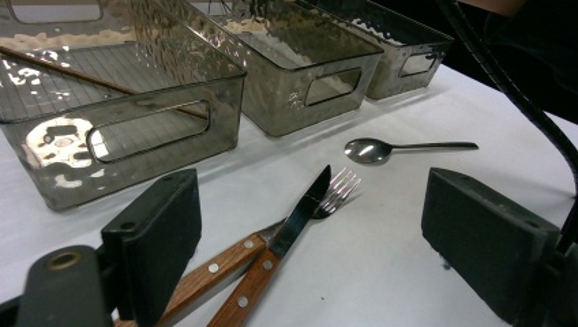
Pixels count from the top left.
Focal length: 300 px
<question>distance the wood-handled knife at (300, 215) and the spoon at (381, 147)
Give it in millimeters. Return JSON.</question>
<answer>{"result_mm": 145}</answer>
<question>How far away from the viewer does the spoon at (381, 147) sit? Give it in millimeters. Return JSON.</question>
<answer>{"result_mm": 319}</answer>
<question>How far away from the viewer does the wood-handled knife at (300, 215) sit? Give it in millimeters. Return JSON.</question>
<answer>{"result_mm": 222}</answer>
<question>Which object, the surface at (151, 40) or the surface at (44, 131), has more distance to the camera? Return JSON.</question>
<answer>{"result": "surface at (151, 40)"}</answer>
